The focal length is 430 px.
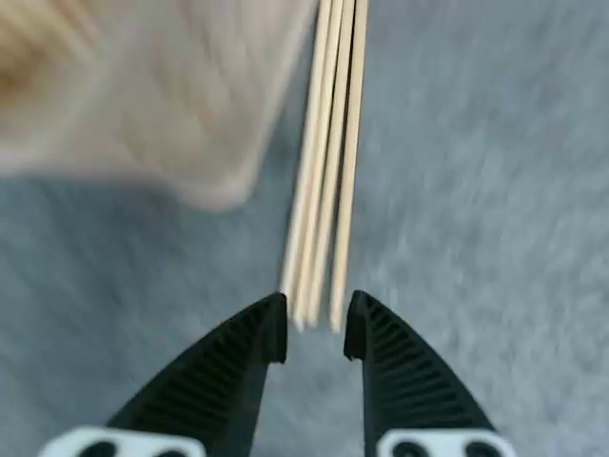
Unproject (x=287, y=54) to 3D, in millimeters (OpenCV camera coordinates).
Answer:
(-14, -89, 220)

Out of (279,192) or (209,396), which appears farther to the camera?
(279,192)

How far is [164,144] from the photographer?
0.707 feet

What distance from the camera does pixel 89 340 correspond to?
213 mm

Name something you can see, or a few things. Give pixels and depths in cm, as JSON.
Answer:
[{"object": "basket", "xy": [144, 95], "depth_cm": 21.7}, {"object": "chopsticks", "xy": [324, 171], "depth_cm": 21.8}]

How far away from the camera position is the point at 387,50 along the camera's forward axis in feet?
0.727

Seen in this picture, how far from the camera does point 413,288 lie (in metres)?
0.213

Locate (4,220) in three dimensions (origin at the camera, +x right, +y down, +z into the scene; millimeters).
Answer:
(-155, -4, 214)

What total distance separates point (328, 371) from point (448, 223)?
95mm

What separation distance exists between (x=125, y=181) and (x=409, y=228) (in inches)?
5.68

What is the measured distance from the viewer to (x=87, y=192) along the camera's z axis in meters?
0.215

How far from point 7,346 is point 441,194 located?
0.750 ft

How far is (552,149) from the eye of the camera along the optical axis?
217 millimetres

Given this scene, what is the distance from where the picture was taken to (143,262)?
21.5cm

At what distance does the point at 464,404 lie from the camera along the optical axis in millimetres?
83

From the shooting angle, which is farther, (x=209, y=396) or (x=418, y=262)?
(x=418, y=262)

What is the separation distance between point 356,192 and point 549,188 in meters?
0.096
